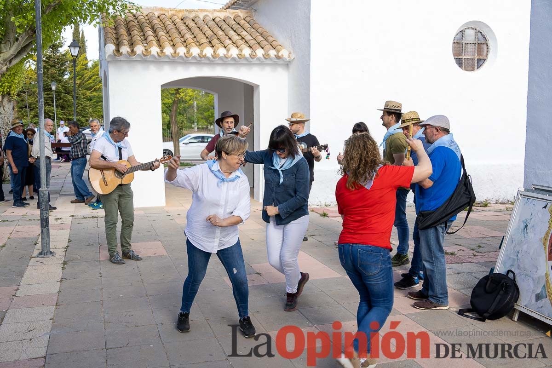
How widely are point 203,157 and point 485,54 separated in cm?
778

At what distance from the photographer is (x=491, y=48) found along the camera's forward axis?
36.3 feet

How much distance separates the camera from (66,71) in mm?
39969

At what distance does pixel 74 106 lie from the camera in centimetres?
2150

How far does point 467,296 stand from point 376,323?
218 centimetres

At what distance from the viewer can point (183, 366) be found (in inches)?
146

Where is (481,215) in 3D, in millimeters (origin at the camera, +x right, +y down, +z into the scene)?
(3919, 609, 9789)

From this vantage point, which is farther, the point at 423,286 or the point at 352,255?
the point at 423,286

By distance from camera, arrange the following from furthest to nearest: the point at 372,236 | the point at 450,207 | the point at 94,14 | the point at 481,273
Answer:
1. the point at 94,14
2. the point at 481,273
3. the point at 450,207
4. the point at 372,236

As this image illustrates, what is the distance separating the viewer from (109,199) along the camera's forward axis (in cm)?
614

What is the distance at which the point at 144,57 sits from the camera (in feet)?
32.1

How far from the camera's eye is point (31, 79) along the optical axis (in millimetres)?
35438

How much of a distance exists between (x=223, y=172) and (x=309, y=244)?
12.1ft

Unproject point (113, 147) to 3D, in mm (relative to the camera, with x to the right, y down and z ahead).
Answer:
(-1930, -434, 6102)

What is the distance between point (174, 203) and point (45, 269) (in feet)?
16.0

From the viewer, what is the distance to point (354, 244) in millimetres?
3453

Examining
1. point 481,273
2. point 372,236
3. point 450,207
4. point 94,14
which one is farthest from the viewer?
point 94,14

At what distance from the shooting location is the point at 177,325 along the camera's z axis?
169 inches

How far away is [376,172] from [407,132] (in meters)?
1.74

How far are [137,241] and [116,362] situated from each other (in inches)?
152

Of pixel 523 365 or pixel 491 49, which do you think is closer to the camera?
pixel 523 365

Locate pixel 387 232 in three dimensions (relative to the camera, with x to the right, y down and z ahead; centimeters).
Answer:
(75, 33, 348)

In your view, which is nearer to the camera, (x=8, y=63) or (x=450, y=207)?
(x=450, y=207)
